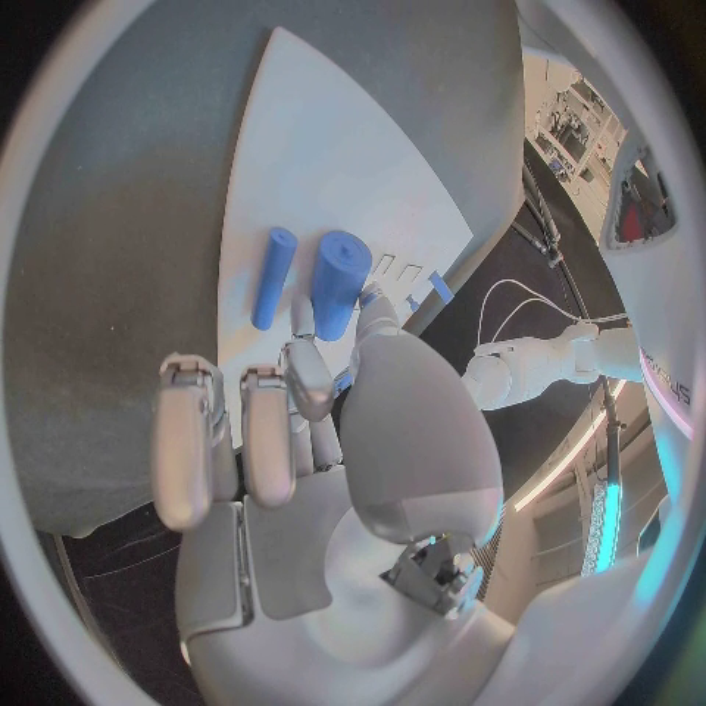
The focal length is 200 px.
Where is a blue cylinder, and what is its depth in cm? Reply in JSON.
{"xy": [280, 246], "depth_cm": 8.4}
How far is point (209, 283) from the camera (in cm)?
8.9
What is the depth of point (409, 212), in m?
0.146
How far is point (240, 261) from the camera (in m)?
0.089
